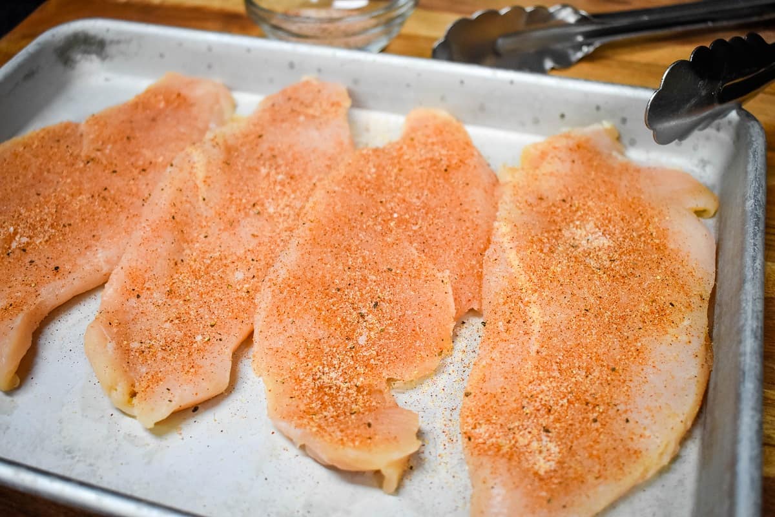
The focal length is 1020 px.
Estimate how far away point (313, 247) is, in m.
0.489
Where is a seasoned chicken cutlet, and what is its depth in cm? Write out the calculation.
Position in the image: (374, 295)
Opposite edges: (312, 457), (445, 116)
Size in the image = √((445 - 312)² + (457 - 116)²) = 366 px
Real size ≈ 17.0 cm
Depth = focal length · real size / size in the image = 1020 · 17.0 / 366 = 47.4 cm
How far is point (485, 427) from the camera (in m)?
0.431
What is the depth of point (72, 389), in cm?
47.0
